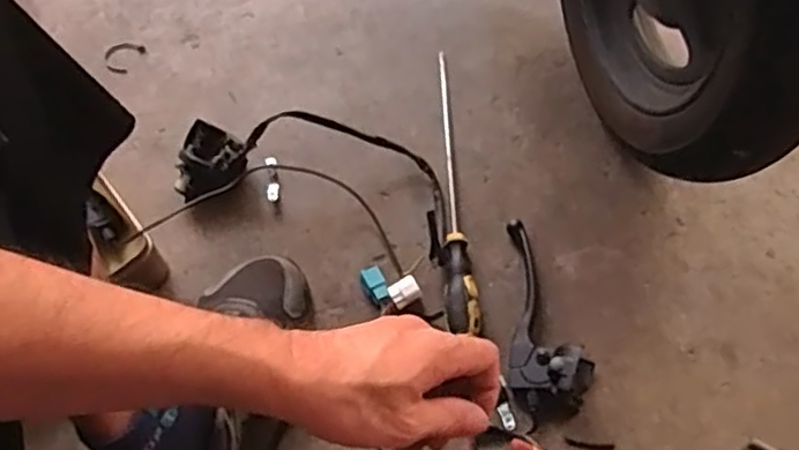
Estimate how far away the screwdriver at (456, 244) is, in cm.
74.2
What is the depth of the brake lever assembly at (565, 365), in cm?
65.6
